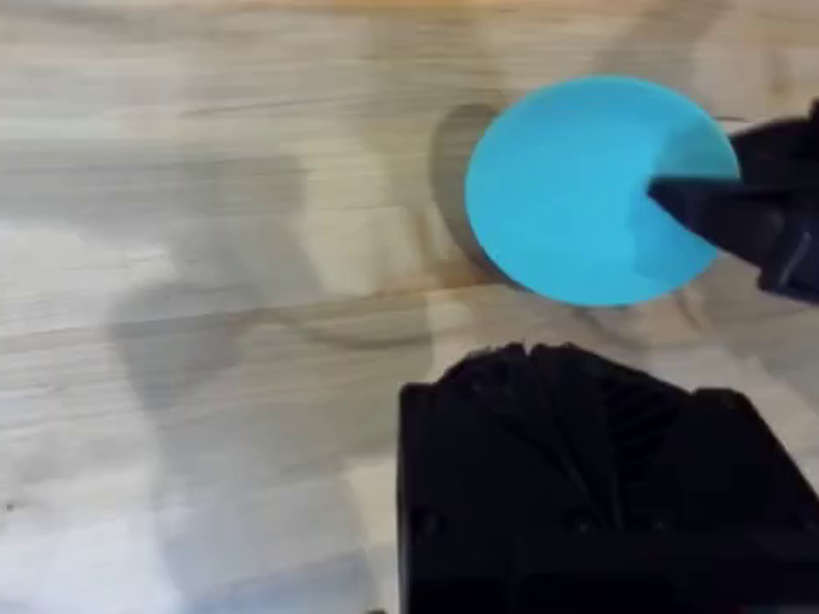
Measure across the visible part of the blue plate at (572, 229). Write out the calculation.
True span ≈ 10.0 cm
Opposite edges: (567, 300), (629, 79)
Span in pixels = √((629 - 567)² + (300 - 79)²) = 230 px
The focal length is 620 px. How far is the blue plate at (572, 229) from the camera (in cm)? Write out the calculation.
Depth = focal length × true span / span in pixels = 620 × 10.0 / 230 = 27.0 cm
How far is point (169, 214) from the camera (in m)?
0.28
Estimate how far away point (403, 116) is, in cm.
31.8
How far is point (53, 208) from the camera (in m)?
0.27
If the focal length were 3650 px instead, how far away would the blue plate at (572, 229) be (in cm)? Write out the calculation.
Depth = focal length × true span / span in pixels = 3650 × 10.0 / 230 = 158.7 cm
